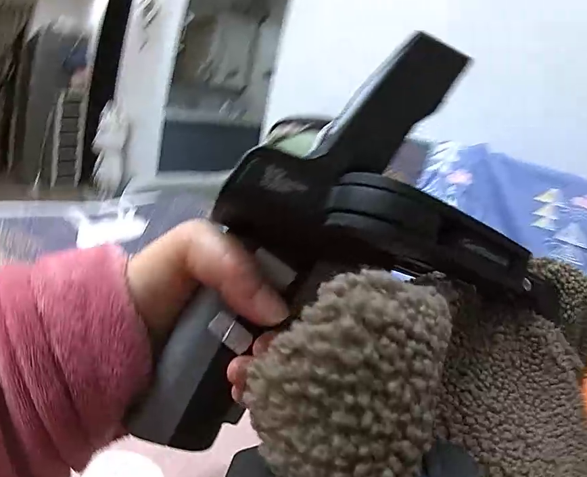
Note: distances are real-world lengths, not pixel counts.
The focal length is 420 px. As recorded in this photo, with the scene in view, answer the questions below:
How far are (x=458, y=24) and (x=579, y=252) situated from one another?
3.274ft

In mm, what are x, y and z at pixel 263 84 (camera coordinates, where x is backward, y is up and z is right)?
(-3753, 1461, -315)

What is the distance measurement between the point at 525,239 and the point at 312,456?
1172 millimetres

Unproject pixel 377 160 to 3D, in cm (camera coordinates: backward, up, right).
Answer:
(-14.1, 2.8, 2.8)

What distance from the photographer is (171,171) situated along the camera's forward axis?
10.371 feet

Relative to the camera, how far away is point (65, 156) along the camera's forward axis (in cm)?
375.2

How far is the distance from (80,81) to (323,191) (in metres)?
4.445

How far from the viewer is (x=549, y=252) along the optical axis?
0.999m

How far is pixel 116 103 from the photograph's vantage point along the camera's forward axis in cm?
320.0

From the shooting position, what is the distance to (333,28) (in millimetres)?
1785

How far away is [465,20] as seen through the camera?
1.365 m

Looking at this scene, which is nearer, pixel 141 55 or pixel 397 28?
pixel 397 28

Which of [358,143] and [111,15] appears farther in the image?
[111,15]

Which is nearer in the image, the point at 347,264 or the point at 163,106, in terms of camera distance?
the point at 347,264

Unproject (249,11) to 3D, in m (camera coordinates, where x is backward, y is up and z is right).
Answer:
(-3.649, 2.252, -0.501)

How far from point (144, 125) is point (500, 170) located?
2586mm

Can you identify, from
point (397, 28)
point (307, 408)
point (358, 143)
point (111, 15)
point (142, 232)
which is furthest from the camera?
point (111, 15)

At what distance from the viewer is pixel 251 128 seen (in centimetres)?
354.0

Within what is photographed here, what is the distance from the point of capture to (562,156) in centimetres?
113.7

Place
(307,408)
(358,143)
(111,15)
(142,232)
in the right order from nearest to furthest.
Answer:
(307,408), (358,143), (142,232), (111,15)

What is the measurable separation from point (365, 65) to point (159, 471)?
5.660 feet

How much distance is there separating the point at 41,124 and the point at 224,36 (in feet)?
6.521

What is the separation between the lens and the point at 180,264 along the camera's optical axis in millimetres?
164
